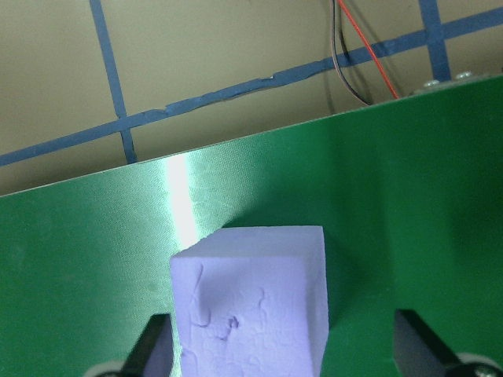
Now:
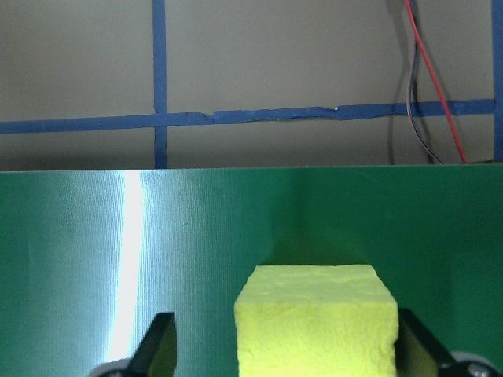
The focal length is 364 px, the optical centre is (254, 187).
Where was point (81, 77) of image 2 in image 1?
[53, 101]
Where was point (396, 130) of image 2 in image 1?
[332, 84]
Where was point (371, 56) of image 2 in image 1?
[294, 18]
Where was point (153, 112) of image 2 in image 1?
[116, 118]
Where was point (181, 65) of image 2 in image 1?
[129, 70]
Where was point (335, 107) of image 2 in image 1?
[271, 76]
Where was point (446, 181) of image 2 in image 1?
[350, 126]
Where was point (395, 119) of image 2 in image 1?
[329, 74]
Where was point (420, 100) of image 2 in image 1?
[349, 49]
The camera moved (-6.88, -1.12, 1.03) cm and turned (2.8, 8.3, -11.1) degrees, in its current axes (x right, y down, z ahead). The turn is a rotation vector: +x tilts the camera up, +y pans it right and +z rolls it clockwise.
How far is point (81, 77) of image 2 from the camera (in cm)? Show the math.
In image 1: (53, 101)
Lens distortion: small
Corrected for the turn = (53, 101) rotated by (-2.8, -8.3, 11.1) degrees = (3, 67)
Shift in x = 3 - 81 = -78 px
Pixels from centre = 3 - 254 = -251 px
Depth = (focal length * move right - pixels from centre * move ahead) / shift = (364 * (-6.88) - (-251) * 1.03) / (-78) = (-2504.32 - (-258.53)) / (-78) = -2245.79 / (-78) = 28.8 cm
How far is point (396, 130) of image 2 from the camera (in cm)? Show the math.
In image 1: (332, 84)
Lens distortion: small
Corrected for the turn = (332, 84) rotated by (-2.8, -8.3, 11.1) degrees = (294, 116)
Shift in x = 294 - 396 = -102 px
Pixels from centre = 294 - 254 = 40 px
Depth = (focal length * move right - pixels from centre * move ahead) / shift = (364 * (-6.88) - 40 * 1.03) / (-102) = (-2504.32 - 41.2) / (-102) = -2545.52 / (-102) = 25.0 cm
